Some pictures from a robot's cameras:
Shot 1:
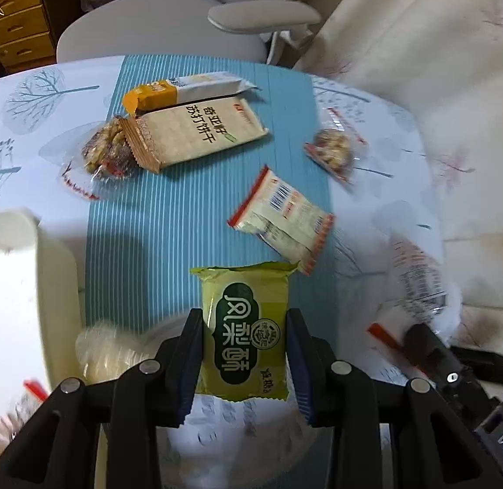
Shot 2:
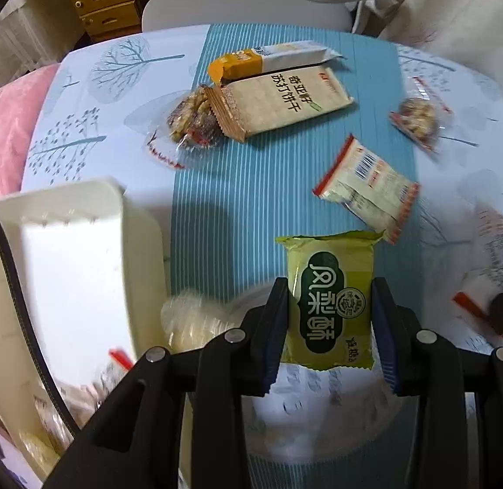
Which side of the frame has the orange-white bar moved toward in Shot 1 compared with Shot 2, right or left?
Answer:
Left
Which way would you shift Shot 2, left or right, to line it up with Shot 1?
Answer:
Left
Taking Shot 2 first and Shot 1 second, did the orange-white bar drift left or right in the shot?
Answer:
Left
